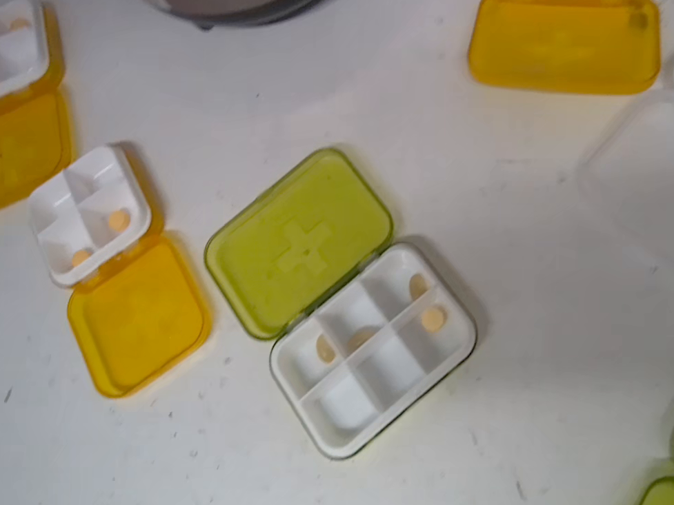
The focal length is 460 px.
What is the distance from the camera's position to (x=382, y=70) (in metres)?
0.30

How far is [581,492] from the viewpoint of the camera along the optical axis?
0.630 ft

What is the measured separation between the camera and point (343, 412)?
0.23 m

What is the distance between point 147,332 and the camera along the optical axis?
28.8 centimetres

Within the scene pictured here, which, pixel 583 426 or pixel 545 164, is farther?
pixel 545 164

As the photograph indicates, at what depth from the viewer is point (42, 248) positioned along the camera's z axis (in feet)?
1.02

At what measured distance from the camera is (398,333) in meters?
0.23

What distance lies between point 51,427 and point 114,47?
23.8cm

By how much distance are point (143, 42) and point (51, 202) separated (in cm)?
12.0

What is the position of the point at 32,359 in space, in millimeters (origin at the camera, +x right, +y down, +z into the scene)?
(-176, 62, 309)

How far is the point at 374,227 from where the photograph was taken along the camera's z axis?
264 mm

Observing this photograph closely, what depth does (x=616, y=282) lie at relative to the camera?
216mm

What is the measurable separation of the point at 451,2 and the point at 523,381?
222mm

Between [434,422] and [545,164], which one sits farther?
[545,164]

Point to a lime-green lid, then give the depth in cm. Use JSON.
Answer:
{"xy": [300, 244], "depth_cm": 27.7}

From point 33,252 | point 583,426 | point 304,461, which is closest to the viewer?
point 583,426

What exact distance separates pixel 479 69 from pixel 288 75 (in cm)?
12.3

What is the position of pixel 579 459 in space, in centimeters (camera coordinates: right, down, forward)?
(11.5, 9.2, 19.7)
